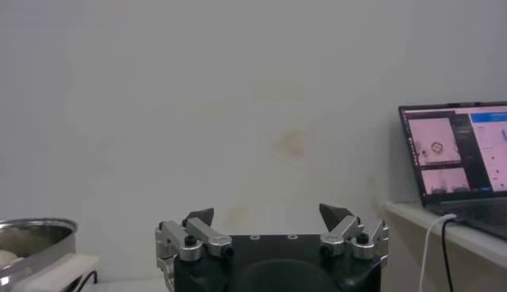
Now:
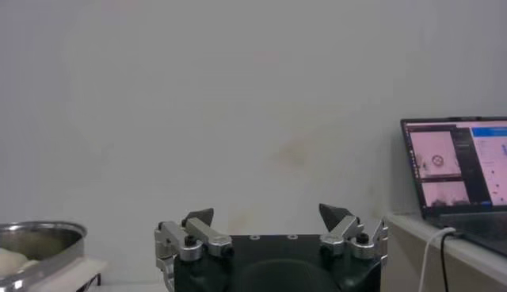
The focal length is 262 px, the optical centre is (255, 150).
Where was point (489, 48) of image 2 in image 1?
[487, 32]
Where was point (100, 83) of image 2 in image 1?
[89, 76]
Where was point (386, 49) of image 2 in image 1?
[382, 35]
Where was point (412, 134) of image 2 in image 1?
[410, 121]
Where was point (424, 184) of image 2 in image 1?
[423, 172]
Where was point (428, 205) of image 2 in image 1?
[428, 192]
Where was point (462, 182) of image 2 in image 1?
[462, 169]
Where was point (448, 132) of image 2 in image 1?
[447, 119]
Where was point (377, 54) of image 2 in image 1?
[373, 40]
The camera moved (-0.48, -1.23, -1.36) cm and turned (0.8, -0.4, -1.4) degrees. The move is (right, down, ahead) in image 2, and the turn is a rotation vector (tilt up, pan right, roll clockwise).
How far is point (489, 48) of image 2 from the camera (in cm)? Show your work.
Same point in image 1: (487, 32)
Lens distortion: small
Without the rotation = (487, 32) rotated by (-0.8, 0.4, 1.4) degrees = (492, 41)
Disparity in y = 41 - 48 = -7 px, too small to triangulate
Depth by eye ~ 69.2 cm
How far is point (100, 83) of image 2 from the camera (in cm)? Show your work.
Same point in image 1: (89, 76)
Lens distortion: small
Without the rotation = (89, 76) rotated by (-0.8, 0.4, 1.4) degrees = (94, 76)
Disparity in y = 76 - 83 = -7 px, too small to triangulate
Depth by eye ~ 64.4 cm
